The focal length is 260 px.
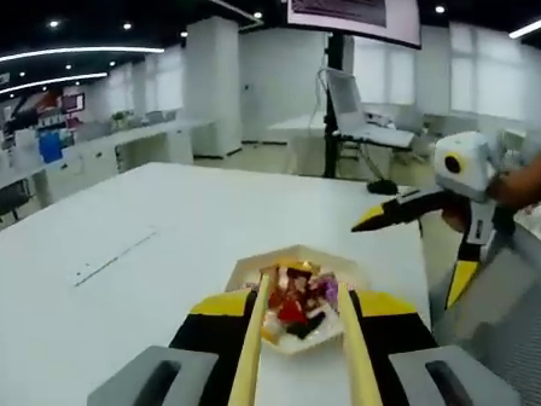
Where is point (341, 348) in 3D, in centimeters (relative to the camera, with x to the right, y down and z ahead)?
(8.2, 18.3, 27.1)

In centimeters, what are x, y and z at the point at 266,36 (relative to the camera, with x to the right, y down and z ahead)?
(-16.0, -319.6, 420.8)

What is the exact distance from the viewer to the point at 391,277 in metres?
0.38

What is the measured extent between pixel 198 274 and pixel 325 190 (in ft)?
1.55

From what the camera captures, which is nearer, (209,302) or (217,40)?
(209,302)

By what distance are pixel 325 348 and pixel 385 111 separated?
4.27m

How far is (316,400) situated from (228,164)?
3.87 metres

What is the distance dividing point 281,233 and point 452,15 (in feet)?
16.68

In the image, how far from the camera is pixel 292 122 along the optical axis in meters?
2.63

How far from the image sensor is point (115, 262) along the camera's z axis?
1.478ft

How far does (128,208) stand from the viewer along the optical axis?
0.70 meters

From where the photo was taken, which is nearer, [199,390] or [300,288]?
[199,390]

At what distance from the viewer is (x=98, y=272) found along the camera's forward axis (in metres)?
0.42

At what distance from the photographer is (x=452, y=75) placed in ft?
10.42

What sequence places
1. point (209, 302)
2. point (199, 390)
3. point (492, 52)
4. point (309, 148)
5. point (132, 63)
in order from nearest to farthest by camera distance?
point (199, 390) < point (209, 302) < point (309, 148) < point (492, 52) < point (132, 63)

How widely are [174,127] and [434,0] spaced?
448.4 cm

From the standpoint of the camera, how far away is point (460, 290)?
17.0 cm

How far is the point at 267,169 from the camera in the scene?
355.9cm

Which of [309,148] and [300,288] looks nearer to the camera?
[300,288]

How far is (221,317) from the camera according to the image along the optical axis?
8.8 cm

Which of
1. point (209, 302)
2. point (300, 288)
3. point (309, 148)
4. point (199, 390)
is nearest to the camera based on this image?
point (199, 390)

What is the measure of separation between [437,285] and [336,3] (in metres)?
0.91

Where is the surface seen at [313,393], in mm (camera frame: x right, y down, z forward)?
(39, 208, 218)
